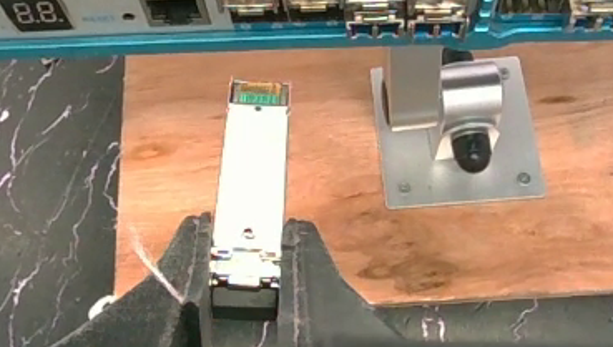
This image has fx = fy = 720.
camera to the small metal stand at (x=457, y=135) distance pls
[cm] Digits only.

42.0

Determine whether the plug at (x=250, y=168) or point (x=542, y=65) is closer to the camera.

plug at (x=250, y=168)

Judge whether point (x=85, y=276) lies more than 20 cm away from the camera.

Yes

Who is nearer to the camera, point (x=158, y=83) or point (x=449, y=141)?

point (x=449, y=141)

